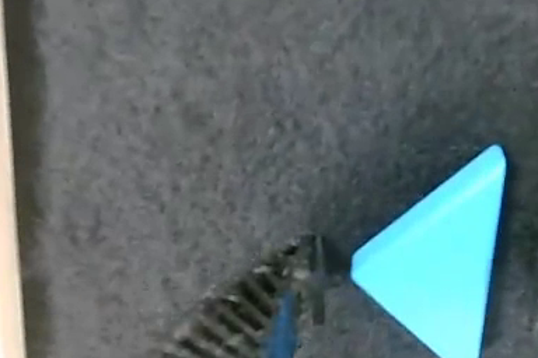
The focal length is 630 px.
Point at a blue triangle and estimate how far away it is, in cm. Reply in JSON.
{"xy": [423, 267], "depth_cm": 11.8}
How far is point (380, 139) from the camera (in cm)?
11.1
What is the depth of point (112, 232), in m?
0.121
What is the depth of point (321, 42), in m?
0.104
